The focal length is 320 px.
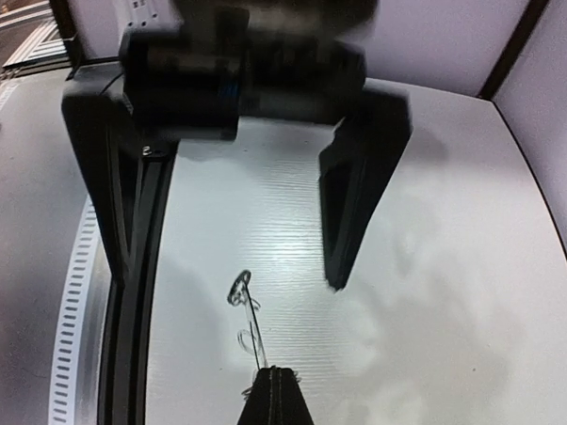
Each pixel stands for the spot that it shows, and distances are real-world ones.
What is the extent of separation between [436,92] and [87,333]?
794 mm

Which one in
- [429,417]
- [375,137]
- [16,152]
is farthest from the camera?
[16,152]

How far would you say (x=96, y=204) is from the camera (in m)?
0.105

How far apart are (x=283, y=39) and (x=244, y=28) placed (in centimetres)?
1.5

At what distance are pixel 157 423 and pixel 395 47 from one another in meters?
0.782

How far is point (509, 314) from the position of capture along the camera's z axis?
38.2 cm

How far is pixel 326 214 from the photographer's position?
156 mm

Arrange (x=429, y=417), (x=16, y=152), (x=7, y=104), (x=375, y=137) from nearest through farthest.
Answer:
(x=375, y=137), (x=429, y=417), (x=16, y=152), (x=7, y=104)

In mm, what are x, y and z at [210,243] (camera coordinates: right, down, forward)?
(-94, 39, 406)

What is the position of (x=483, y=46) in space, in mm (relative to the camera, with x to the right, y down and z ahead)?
(481, -398, 601)

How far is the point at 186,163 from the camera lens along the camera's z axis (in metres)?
0.470

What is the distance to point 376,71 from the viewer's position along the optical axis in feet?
2.210

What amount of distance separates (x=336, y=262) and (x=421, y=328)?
30.7 cm

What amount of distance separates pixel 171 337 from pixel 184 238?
129mm

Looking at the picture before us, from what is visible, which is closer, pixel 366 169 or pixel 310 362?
pixel 366 169

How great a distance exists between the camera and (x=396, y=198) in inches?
18.53

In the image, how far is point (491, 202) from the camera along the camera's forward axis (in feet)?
1.616

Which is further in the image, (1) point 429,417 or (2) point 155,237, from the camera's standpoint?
(2) point 155,237

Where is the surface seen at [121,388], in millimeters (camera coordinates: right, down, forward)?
(-183, 200, 296)

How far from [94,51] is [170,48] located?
68.3cm

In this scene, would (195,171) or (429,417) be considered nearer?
(429,417)

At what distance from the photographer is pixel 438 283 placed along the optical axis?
0.403m

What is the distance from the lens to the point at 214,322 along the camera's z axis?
353 mm
